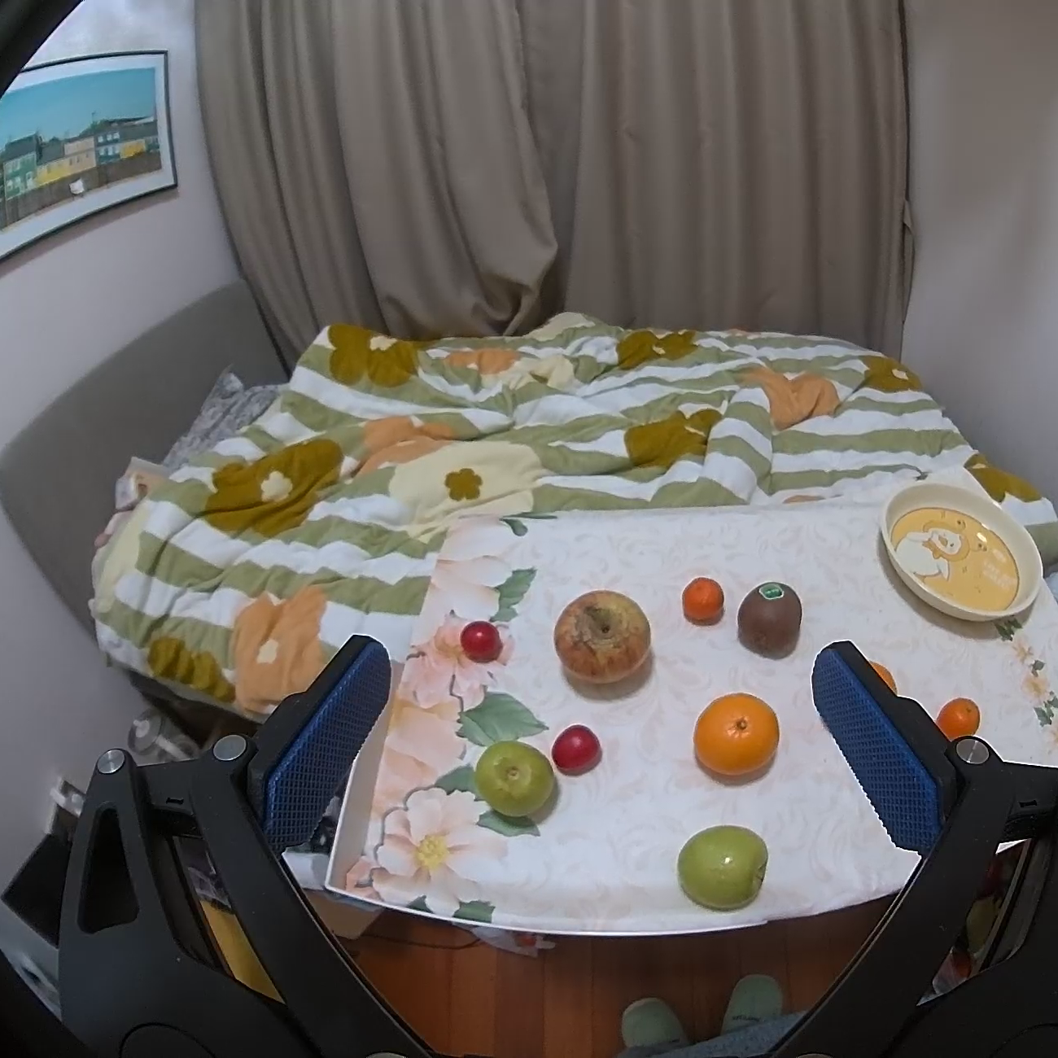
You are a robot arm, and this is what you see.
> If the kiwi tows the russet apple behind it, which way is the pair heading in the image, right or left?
right
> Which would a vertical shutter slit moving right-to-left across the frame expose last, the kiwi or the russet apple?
the russet apple
